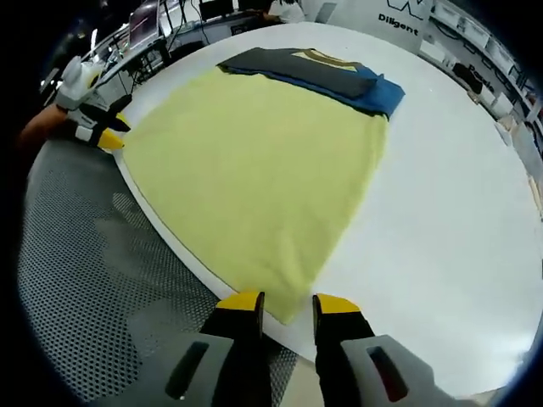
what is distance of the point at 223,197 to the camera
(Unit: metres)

around 0.151 m

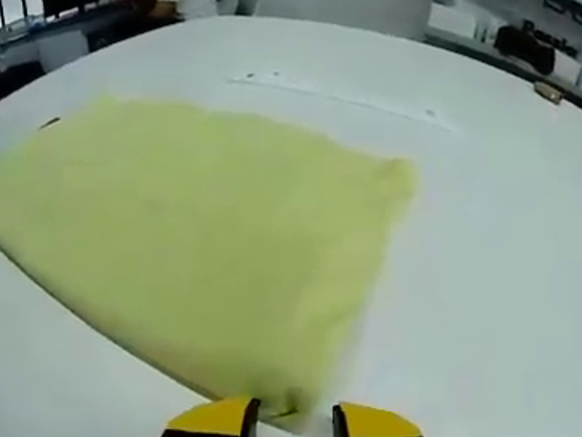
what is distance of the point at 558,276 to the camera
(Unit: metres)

around 0.182 m

